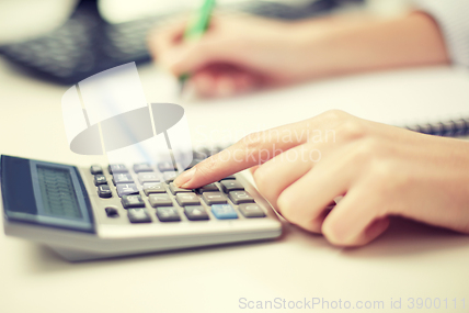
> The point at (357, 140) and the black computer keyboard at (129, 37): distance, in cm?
38.5 cm
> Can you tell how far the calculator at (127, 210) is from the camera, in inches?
14.6 in
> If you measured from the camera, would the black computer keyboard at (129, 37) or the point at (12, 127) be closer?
The point at (12, 127)
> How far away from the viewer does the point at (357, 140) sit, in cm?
37.1 cm
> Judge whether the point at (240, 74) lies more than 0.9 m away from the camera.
No
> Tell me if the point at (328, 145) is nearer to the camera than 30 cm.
No
